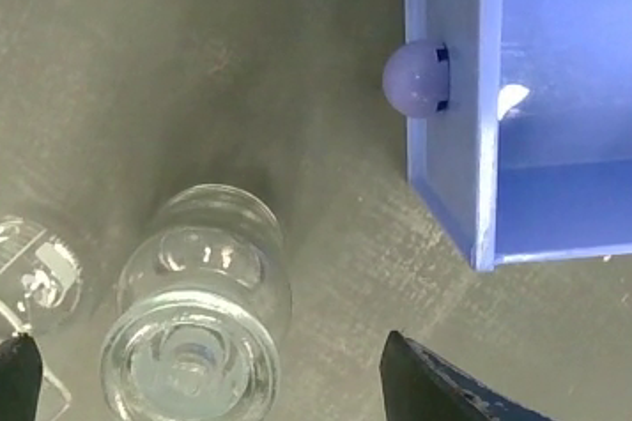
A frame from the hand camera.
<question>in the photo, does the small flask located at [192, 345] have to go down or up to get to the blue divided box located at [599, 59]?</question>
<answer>up</answer>
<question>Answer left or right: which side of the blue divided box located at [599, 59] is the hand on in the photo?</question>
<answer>left</answer>
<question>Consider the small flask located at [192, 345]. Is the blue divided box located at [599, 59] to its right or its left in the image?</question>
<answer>right</answer>
